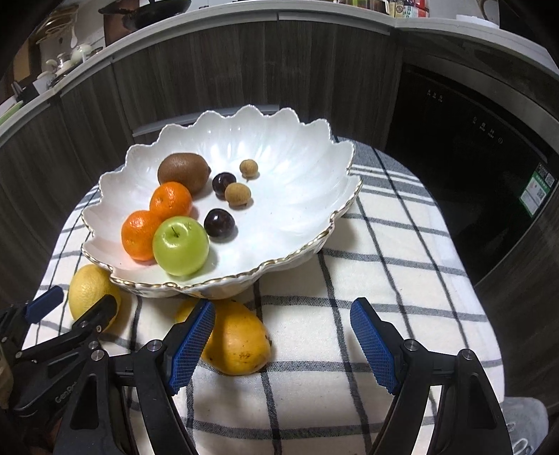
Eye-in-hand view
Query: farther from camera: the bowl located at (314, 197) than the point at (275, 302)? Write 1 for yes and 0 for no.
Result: 1
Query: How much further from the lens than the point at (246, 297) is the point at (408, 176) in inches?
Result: 4.5 inches
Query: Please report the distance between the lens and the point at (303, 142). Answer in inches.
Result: 10.0 inches
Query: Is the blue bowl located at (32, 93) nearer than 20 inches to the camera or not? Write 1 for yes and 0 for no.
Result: not in the image
